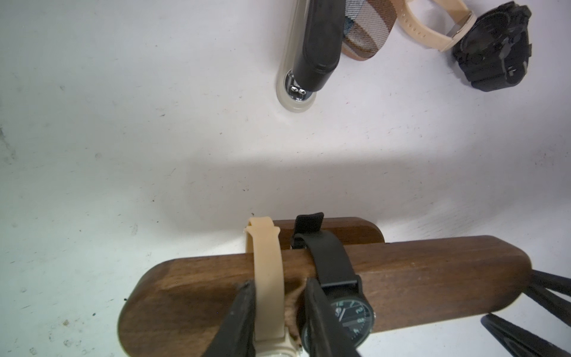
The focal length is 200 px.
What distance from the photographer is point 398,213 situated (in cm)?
21.2

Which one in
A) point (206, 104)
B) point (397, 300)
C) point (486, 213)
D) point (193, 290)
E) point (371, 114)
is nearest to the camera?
point (193, 290)

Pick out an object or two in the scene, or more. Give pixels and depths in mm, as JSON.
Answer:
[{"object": "black round-faced watch", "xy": [331, 260], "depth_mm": 107}, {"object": "beige silicone-strap watch", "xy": [266, 262], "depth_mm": 99}]

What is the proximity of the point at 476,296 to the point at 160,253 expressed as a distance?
0.764ft

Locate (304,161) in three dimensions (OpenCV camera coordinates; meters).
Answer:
(0.021, -0.012, 0.191)

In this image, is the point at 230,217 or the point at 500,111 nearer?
the point at 230,217

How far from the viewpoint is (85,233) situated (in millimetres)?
157

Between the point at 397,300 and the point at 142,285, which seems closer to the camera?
the point at 142,285

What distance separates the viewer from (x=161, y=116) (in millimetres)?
167

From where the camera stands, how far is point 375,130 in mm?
206

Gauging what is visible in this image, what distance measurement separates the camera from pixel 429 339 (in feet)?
0.737

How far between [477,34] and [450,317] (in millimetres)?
250

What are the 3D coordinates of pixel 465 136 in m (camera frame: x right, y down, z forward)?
(0.210, -0.042, 0.229)

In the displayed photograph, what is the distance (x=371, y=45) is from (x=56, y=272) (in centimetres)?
31.0

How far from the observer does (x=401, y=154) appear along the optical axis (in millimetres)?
212

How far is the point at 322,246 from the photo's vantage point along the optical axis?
0.113 m

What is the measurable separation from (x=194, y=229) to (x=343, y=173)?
14.6 cm

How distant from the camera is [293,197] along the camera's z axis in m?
0.189
